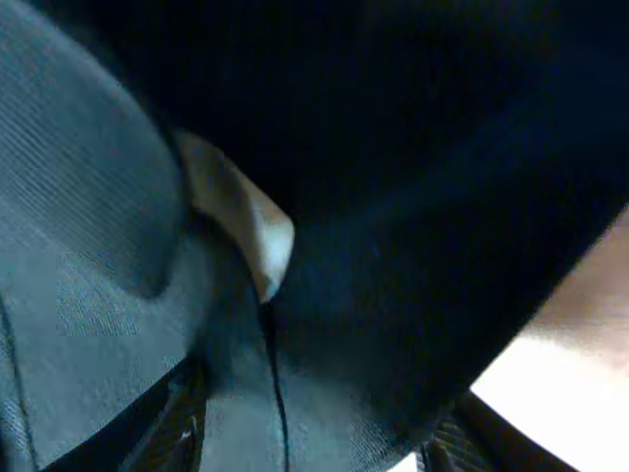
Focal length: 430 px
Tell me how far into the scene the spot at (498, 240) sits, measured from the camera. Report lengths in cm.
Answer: 8.3 cm
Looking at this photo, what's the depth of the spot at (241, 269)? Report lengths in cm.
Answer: 9.7 cm
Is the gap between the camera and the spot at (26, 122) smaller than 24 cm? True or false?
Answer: true
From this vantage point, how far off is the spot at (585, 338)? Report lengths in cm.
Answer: 9.2 cm
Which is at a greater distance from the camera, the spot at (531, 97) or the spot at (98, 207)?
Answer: the spot at (98, 207)
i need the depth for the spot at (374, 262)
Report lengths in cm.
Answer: 8.9 cm
